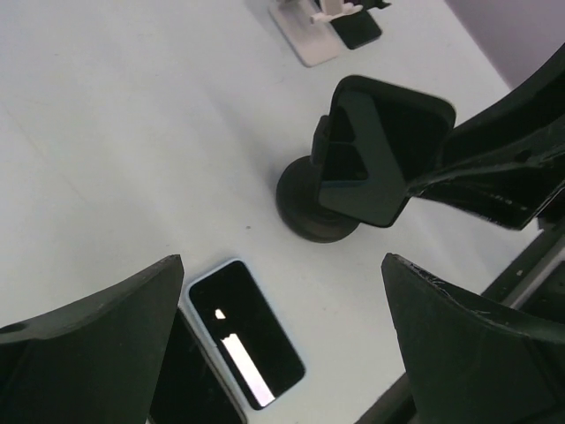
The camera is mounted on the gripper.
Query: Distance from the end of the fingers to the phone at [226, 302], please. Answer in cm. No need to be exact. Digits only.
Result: 24
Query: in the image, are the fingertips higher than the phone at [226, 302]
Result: yes
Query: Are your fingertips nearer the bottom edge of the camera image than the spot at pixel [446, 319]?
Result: no
